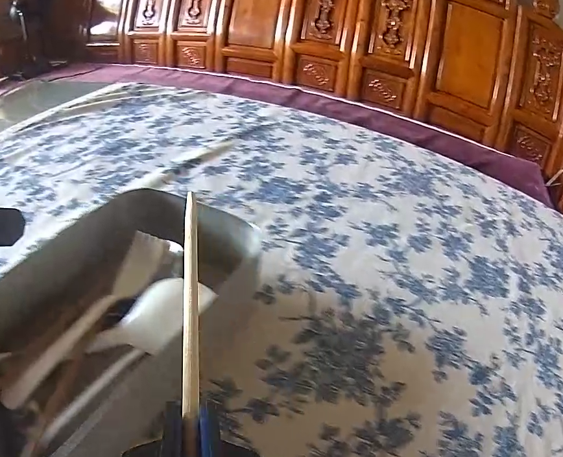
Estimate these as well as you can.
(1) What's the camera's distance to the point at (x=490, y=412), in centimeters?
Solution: Approximately 23.0 centimeters.
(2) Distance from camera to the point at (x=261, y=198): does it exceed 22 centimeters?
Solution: Yes.
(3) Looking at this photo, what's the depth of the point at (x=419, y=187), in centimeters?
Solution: Approximately 48.5 centimeters.
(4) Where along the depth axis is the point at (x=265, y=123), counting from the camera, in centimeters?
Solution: Approximately 59.6 centimeters.
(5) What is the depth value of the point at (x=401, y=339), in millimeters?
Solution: Approximately 273 millimeters.
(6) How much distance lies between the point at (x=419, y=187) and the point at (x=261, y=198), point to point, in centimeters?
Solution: Approximately 21.1 centimeters.
